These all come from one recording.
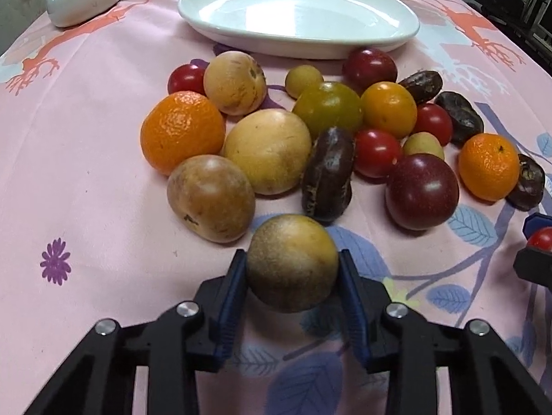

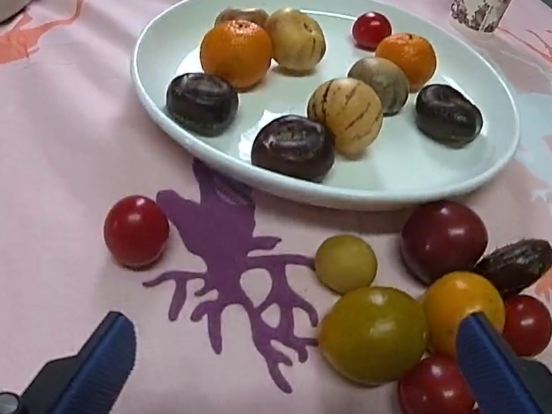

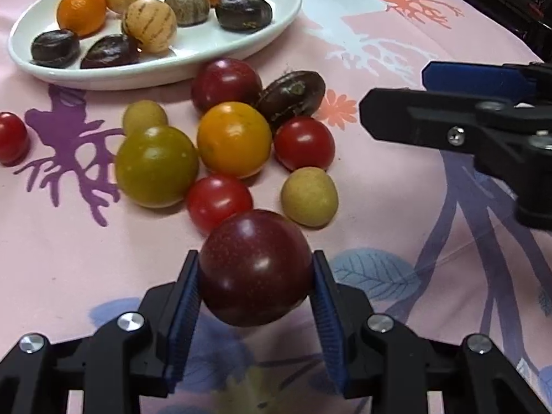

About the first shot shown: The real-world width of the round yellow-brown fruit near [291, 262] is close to four centimetres.
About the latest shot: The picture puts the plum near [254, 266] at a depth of ten centimetres.
